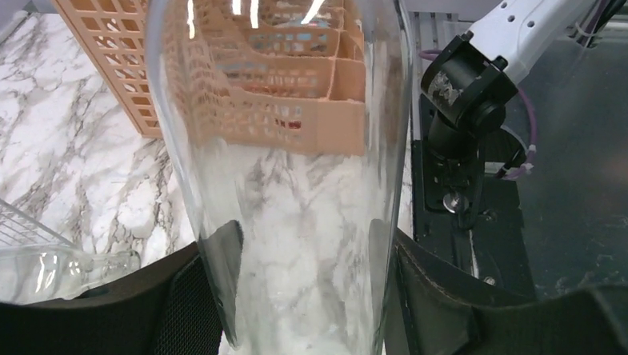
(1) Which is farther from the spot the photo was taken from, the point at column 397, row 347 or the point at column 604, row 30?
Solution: The point at column 604, row 30.
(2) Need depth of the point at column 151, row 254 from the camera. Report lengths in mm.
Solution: 391 millimeters.
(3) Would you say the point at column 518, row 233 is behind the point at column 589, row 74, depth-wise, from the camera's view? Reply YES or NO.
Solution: NO.
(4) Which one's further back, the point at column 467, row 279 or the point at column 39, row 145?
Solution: The point at column 39, row 145.
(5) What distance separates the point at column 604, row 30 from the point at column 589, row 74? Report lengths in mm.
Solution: 133 millimeters.
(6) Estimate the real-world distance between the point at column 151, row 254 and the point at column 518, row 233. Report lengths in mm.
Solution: 419 millimeters.
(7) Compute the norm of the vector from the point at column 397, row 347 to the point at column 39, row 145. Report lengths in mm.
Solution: 568 millimeters.
